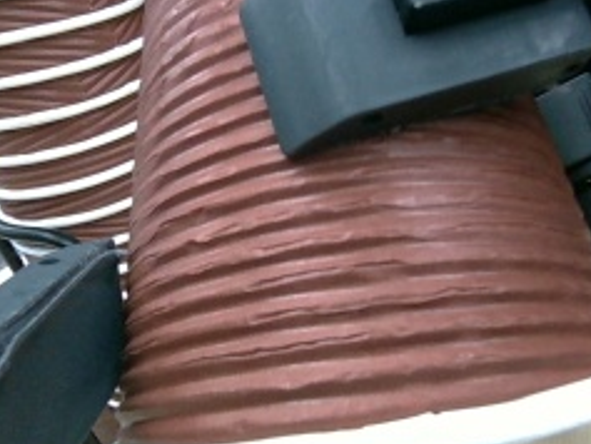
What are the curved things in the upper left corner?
They are thin white bars, like the wires of a rack or basket.
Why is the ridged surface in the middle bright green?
It isn't green; the ridged surface is reddish-brown.
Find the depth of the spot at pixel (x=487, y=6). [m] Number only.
0.054
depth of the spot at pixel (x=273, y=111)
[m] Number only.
0.060
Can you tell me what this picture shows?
A close-up of a reddish-brown, ridged, wrinkled surface with dark gripper-like parts at the top and lower left, and curved white bars over similar brown material at the upper left.
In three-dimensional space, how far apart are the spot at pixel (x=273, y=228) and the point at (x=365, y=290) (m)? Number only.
0.014
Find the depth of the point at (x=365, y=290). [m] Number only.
0.061
